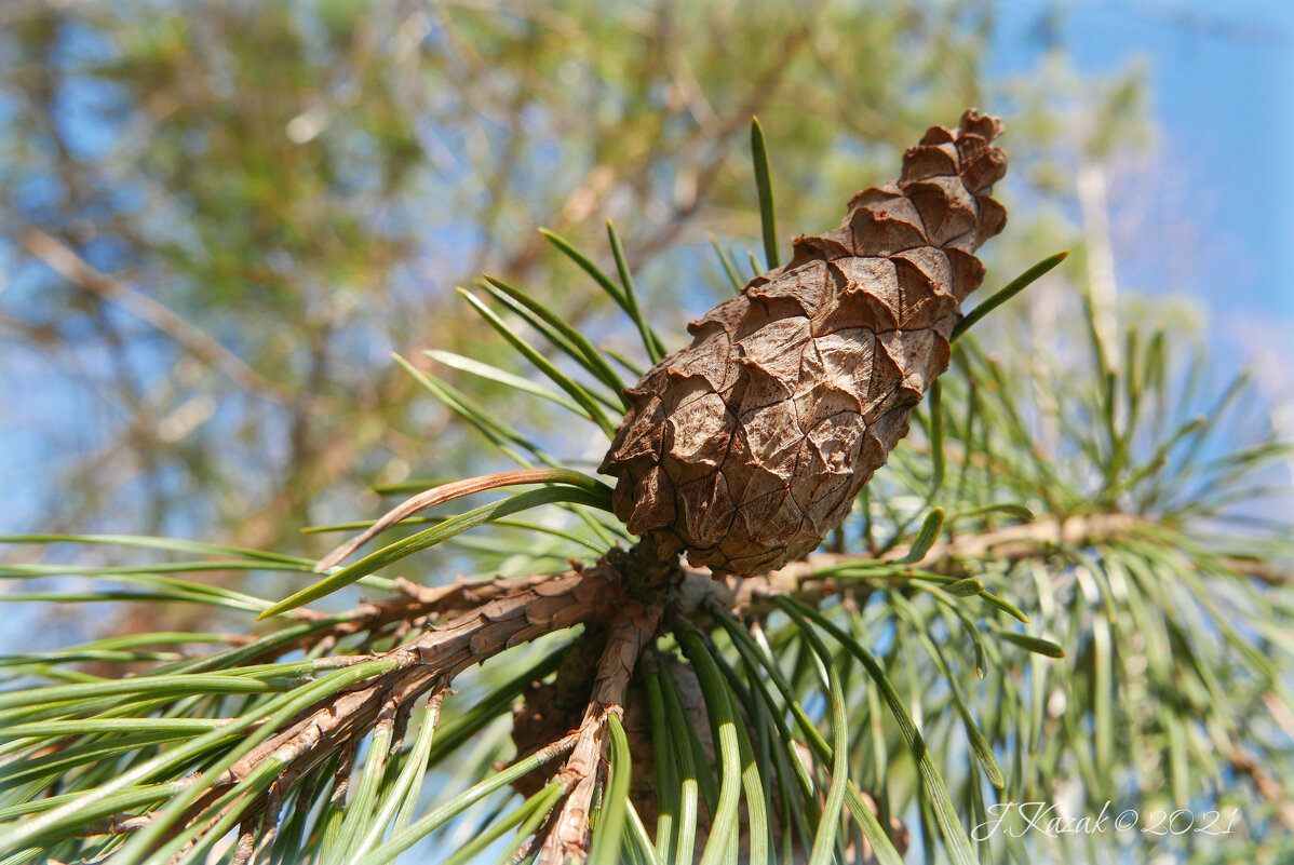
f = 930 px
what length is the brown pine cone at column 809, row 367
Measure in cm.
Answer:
4.7cm
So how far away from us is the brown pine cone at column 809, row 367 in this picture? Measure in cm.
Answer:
7.8cm
